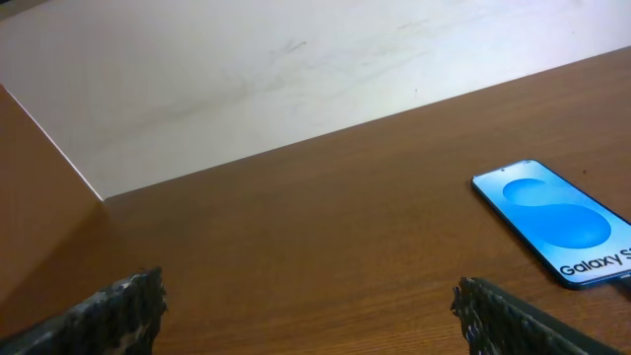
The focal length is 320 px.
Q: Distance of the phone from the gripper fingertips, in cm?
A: The gap between the jaw tips and the phone is about 28 centimetres.
